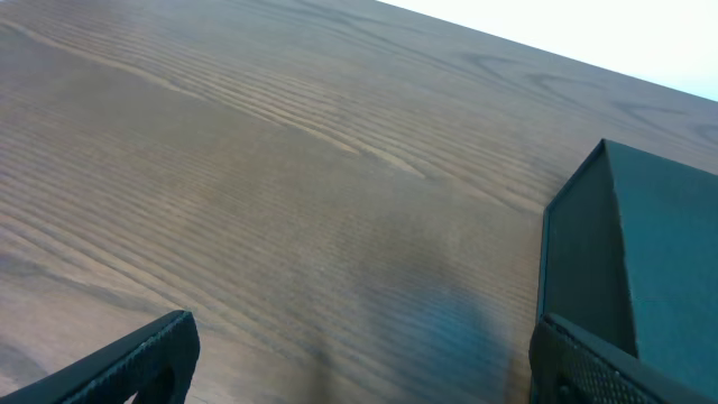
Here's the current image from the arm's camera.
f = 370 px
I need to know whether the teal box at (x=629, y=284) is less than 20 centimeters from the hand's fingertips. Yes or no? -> Yes.
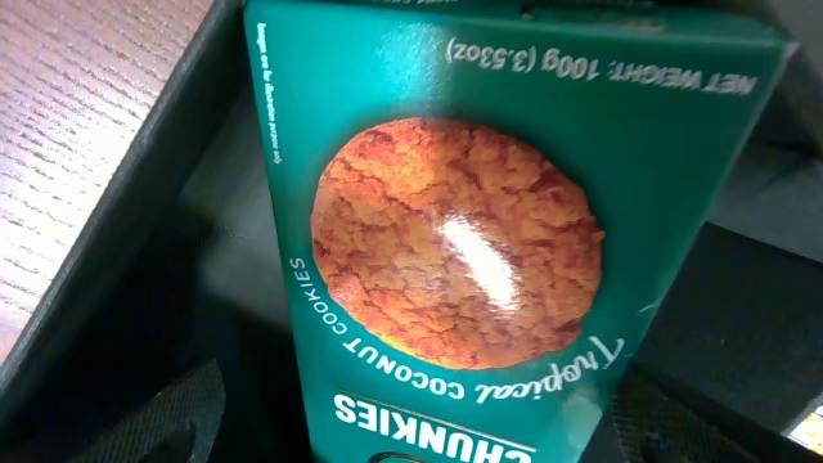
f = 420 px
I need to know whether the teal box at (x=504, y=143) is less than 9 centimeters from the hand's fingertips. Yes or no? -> Yes.
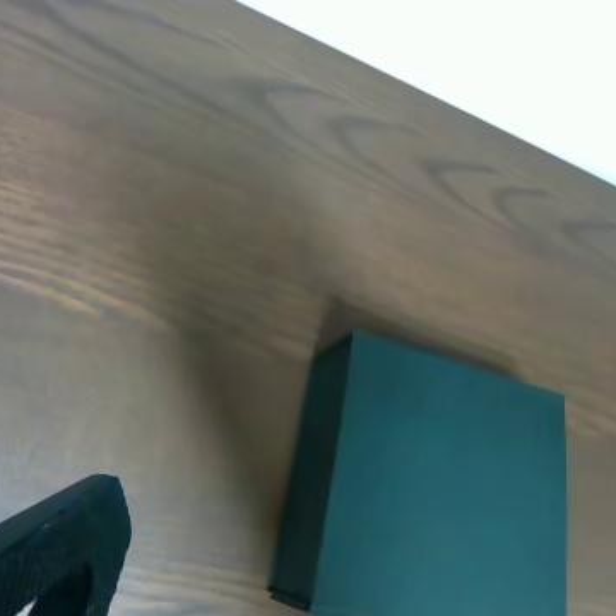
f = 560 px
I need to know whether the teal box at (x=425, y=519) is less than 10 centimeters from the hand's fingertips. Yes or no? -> No.
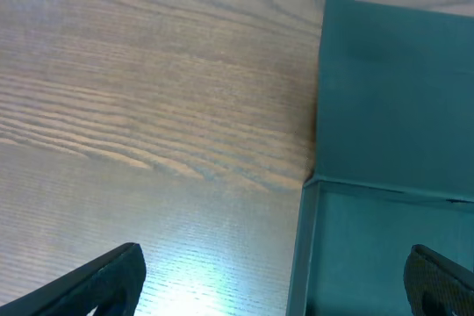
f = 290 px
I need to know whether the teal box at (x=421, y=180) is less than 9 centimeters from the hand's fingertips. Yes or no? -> No.
